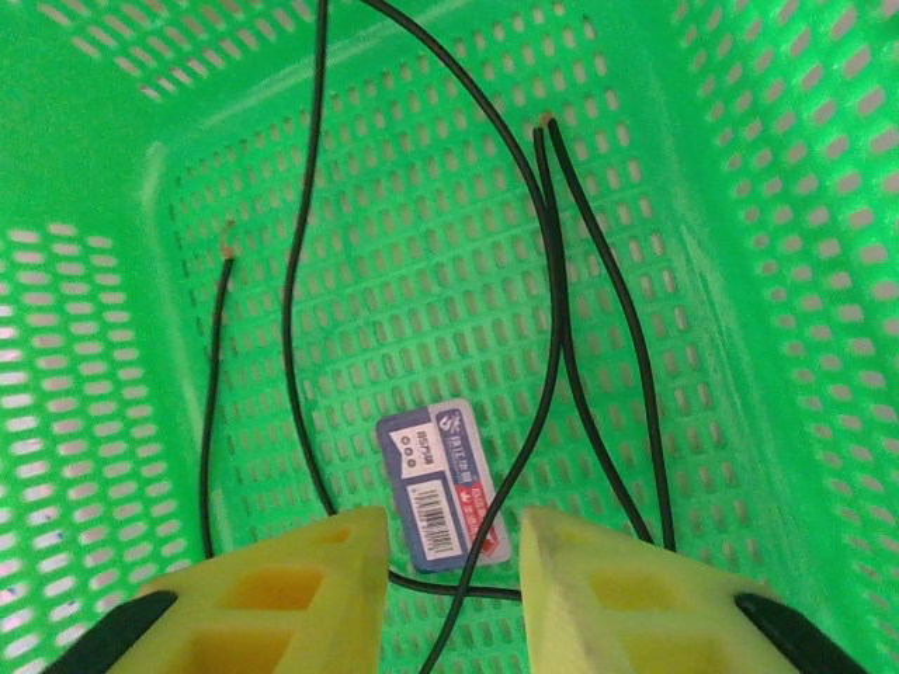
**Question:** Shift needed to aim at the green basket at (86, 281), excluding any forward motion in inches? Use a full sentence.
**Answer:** The alignment correction needed for the green basket at (86, 281) in the end effector's frame is 5.2 in to the left and 0.1 in up.

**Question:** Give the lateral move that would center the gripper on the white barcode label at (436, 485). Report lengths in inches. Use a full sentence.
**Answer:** Laterally, the white barcode label at (436, 485) lies away from the gripper tips by 0.2 in to the left.

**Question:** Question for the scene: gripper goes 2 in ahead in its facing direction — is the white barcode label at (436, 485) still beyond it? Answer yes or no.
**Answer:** yes

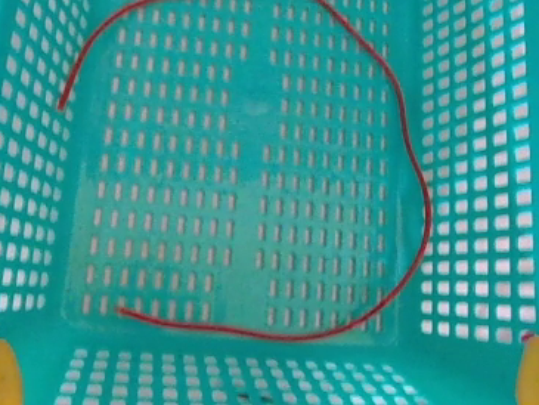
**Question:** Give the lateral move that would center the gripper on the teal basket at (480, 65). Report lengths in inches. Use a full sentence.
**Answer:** Laterally, the teal basket at (480, 65) lies away from the gripper tips by 4.5 in to the right.

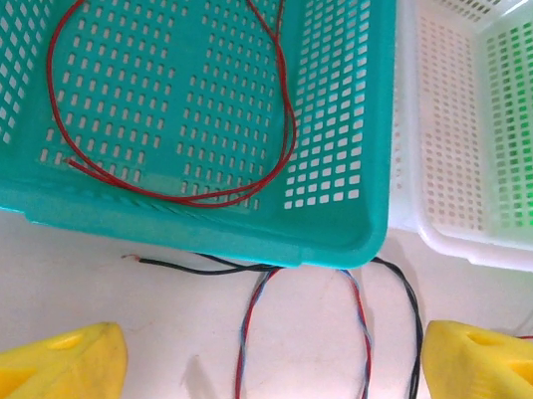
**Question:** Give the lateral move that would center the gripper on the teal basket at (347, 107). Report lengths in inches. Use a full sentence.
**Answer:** Laterally, the teal basket at (347, 107) lies away from the gripper tips by 2.2 in to the right.

